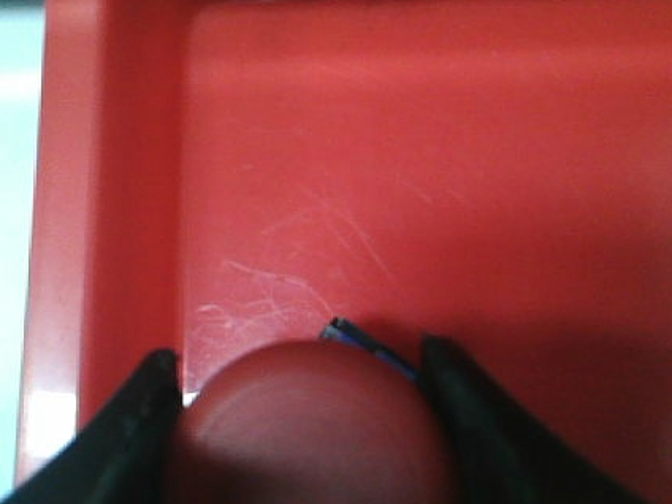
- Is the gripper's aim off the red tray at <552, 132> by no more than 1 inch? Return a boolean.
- False
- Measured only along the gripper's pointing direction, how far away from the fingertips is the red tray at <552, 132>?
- 3.2 inches.
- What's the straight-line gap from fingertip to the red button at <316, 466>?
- It's 1.0 inches.
